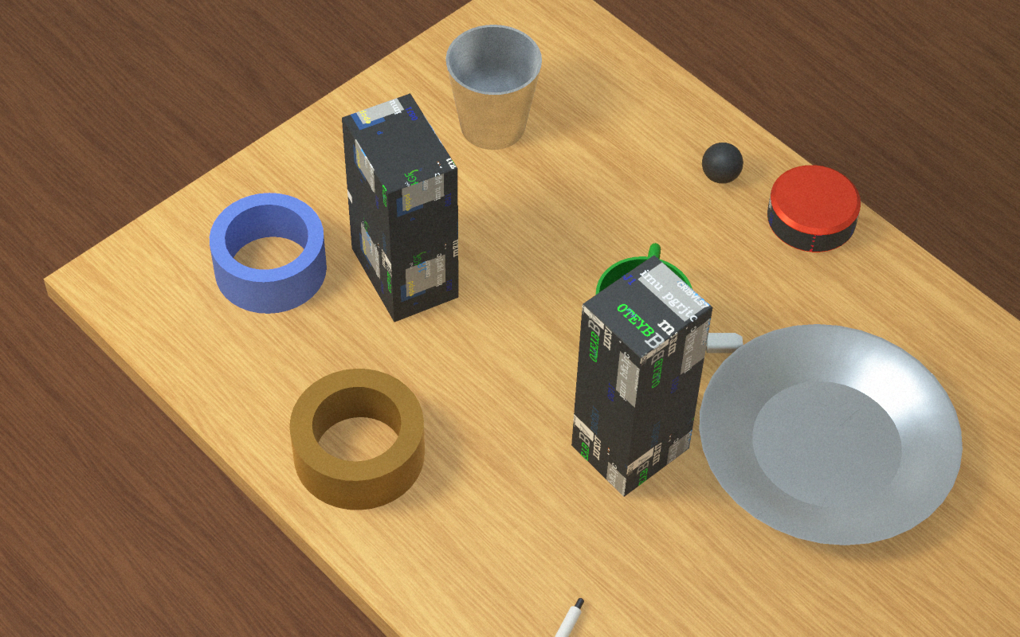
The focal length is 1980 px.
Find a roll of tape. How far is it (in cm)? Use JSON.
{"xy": [355, 402], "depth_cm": 173.5}
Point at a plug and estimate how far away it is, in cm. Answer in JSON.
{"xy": [570, 619], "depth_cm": 162.9}
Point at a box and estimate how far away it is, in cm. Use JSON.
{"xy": [402, 206], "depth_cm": 168.9}
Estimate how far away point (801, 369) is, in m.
1.783
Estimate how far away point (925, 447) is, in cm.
173.2
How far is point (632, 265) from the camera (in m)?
1.769
